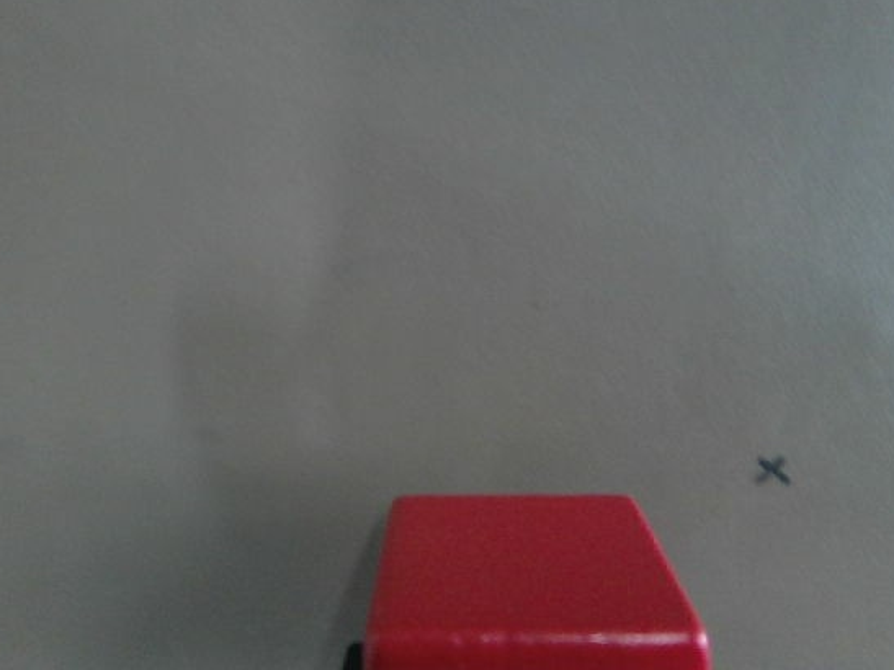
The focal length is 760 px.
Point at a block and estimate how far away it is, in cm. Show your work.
Pixel: (494, 580)
Opposite edges: (376, 582), (677, 582)
Apparent size = 677 - 376 = 301 px
Actual size ≈ 4.7 cm
Distance = focal length * actual size / apparent size = 760 * 4.7 / 301 = 11.9 cm
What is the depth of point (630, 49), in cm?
16.2
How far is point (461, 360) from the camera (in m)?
0.170
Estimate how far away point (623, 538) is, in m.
0.132
